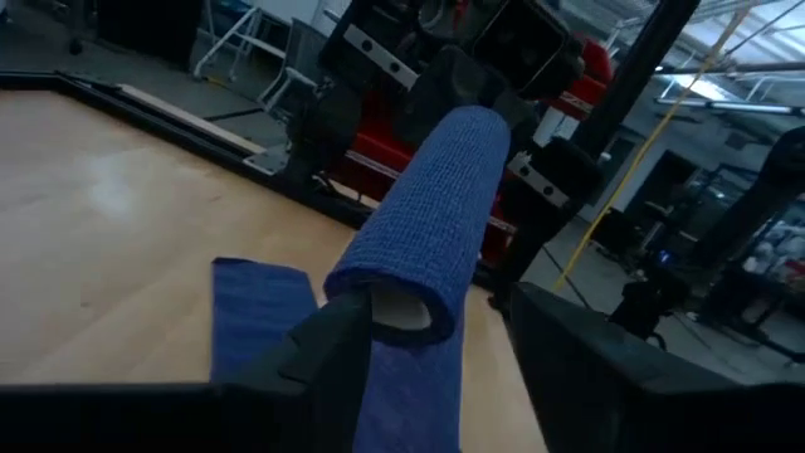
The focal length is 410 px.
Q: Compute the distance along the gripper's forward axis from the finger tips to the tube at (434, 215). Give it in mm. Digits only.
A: 25
